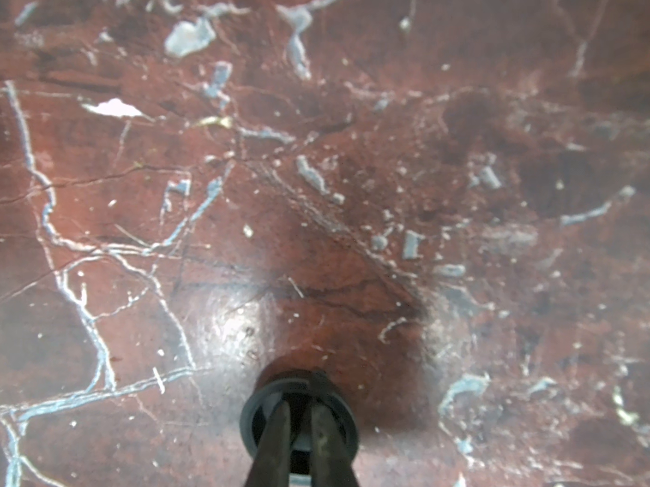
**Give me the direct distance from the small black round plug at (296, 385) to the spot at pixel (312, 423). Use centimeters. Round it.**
1 centimeter

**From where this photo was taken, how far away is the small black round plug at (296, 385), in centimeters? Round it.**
9 centimeters

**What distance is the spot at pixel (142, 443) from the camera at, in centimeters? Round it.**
11 centimeters

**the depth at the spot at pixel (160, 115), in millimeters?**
80 millimeters

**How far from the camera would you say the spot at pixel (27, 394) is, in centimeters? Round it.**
10 centimeters

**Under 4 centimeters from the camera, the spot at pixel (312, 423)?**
no

